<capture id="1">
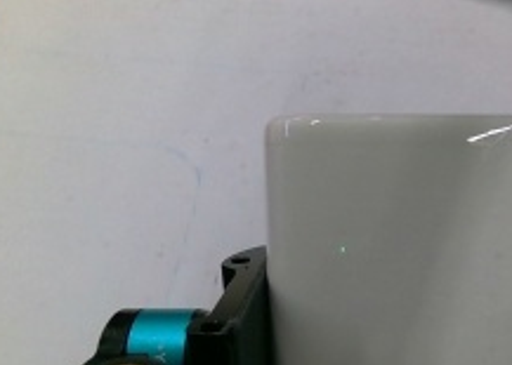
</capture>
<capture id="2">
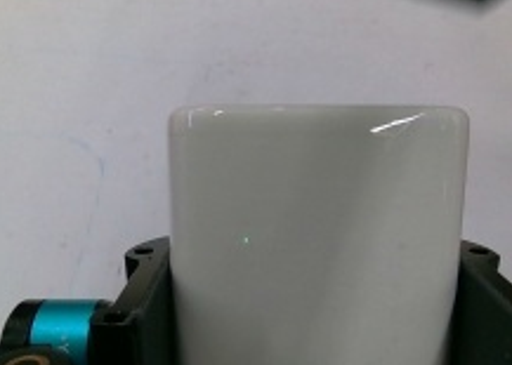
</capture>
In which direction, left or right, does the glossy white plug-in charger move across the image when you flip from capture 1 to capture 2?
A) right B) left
B)
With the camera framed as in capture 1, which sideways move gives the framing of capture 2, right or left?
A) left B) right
B)
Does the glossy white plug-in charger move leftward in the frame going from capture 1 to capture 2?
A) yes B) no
A)
